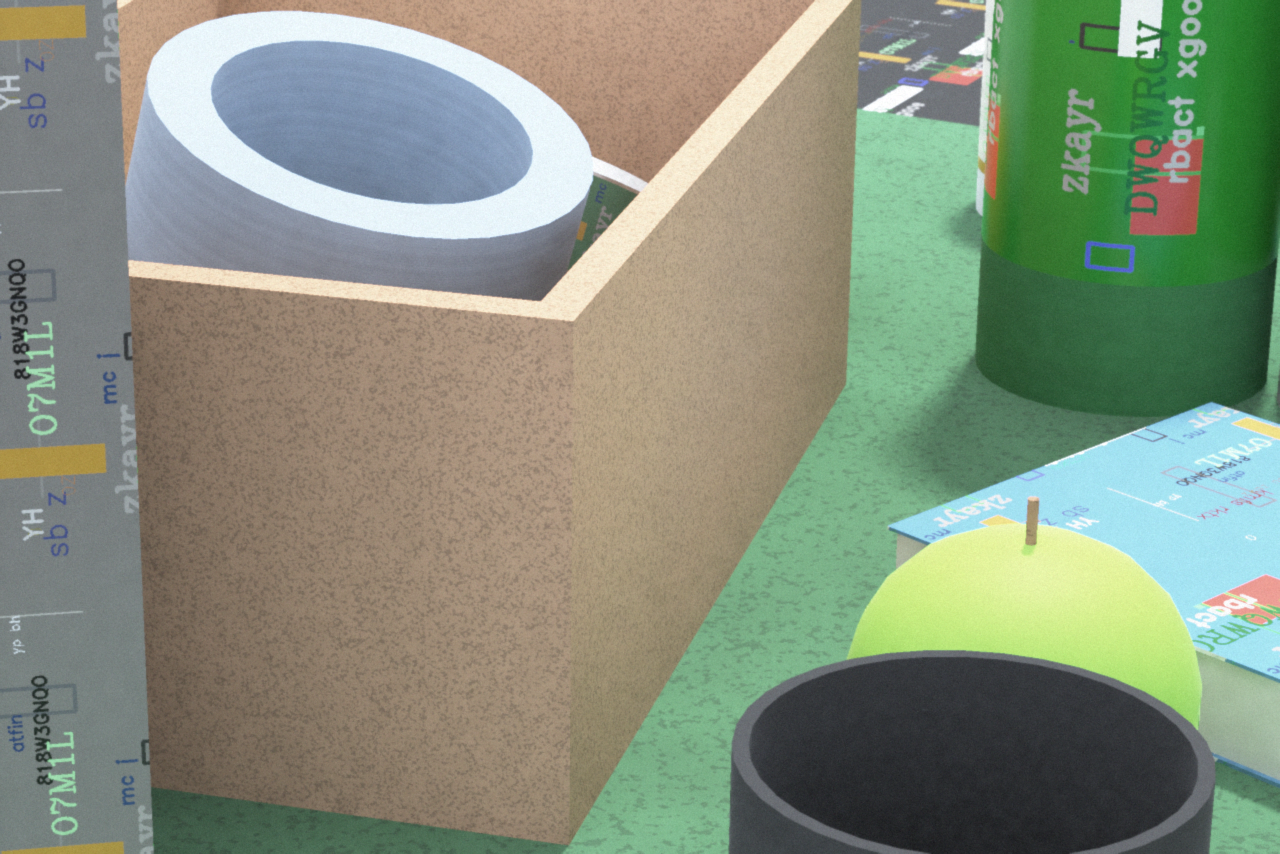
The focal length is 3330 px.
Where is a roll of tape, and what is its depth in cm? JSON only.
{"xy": [358, 141], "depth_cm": 81.5}
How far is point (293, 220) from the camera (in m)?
0.727
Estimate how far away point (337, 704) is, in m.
0.723
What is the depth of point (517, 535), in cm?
69.7
